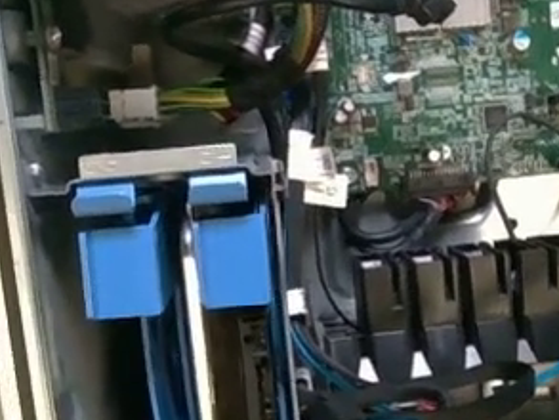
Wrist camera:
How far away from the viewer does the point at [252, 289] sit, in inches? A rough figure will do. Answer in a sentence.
In this image, the depth of the point at [252, 289] is roughly 9 in.
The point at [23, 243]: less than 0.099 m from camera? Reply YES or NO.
NO
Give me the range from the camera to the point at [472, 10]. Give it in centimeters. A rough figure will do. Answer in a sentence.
Seen from the camera, the point at [472, 10] lies at a depth of 33 cm.
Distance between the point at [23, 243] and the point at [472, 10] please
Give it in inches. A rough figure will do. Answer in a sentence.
The point at [472, 10] lies at a distance from the point at [23, 243] of about 9 in.
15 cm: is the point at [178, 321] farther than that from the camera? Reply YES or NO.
YES
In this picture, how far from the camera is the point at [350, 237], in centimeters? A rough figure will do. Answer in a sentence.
The point at [350, 237] appears at a camera distance of 35 cm.
